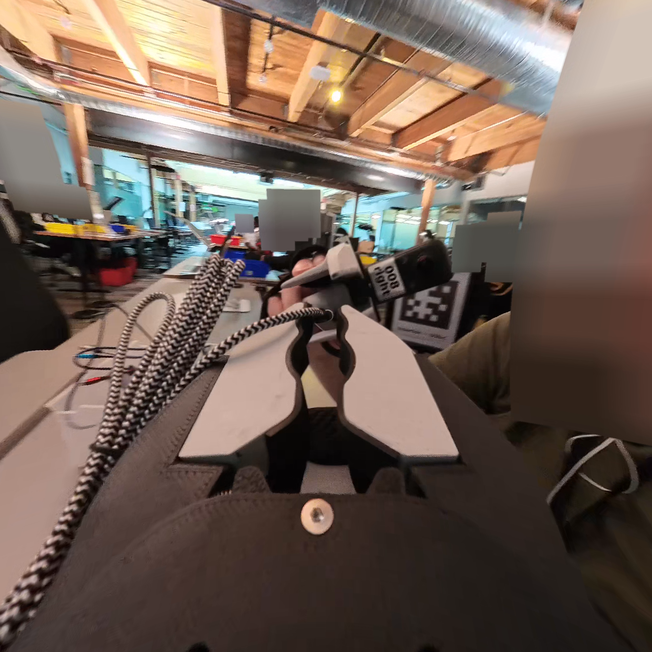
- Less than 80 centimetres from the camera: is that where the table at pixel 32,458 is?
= Yes
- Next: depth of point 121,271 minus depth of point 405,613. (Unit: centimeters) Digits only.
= 393.8
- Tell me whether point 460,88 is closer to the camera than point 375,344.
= No
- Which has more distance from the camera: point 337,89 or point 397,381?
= point 337,89
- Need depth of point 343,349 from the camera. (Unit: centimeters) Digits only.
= 10.2
